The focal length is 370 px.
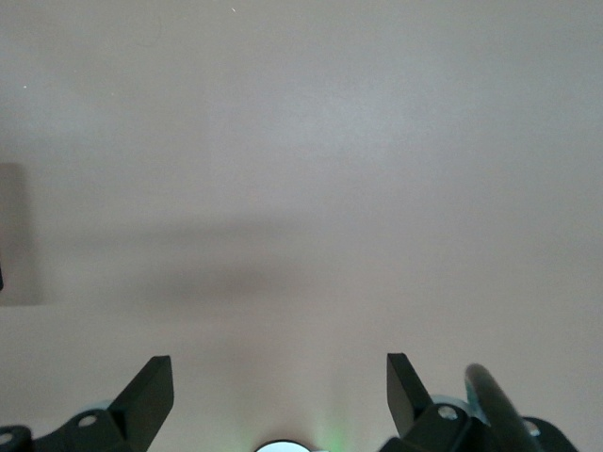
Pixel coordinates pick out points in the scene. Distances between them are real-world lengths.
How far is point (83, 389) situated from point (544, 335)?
879 mm

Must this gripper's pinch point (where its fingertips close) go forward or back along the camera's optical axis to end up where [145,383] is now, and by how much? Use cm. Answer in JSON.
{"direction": "back", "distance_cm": 3.9}

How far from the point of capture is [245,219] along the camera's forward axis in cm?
63.4

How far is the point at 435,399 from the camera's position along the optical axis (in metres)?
0.706

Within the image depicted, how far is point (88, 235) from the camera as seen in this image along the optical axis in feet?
2.066

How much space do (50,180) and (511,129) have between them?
789 millimetres

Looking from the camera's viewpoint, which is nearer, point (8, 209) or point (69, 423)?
point (69, 423)

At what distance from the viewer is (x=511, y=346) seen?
0.691 m

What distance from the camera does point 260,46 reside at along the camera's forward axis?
0.585m

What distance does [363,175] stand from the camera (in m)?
0.626

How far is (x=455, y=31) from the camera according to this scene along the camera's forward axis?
0.590 metres

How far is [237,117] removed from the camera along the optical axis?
603 mm

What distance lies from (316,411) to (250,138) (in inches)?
20.74

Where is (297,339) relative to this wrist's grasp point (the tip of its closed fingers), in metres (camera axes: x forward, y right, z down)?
(0.511, -0.002, 0.148)

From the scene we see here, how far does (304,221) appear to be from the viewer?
0.637m

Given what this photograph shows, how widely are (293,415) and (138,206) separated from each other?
486 mm

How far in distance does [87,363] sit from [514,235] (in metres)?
0.819

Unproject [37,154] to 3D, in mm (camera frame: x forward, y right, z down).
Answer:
(603, -445, -121)

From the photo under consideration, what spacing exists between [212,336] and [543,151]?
2.212 feet

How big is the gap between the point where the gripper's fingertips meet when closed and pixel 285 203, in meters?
0.478

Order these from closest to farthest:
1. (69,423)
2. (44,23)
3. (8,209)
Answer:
(69,423) < (44,23) < (8,209)

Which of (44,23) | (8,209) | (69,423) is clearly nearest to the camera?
(69,423)

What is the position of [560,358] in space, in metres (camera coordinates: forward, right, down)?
(0.698, 0.495, 0.253)

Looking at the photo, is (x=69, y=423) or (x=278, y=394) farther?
(x=278, y=394)

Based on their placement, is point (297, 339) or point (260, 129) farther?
point (297, 339)

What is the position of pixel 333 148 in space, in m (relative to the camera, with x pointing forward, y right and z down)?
(0.617, 0.049, -0.134)

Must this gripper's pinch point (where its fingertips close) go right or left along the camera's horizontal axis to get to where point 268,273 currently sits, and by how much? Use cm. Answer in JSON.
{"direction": "left", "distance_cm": 5.1}
